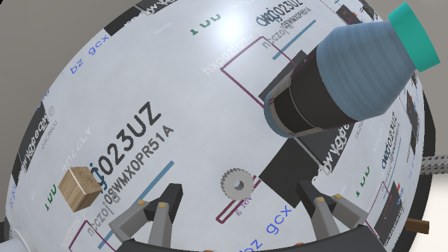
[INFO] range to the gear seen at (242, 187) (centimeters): 13
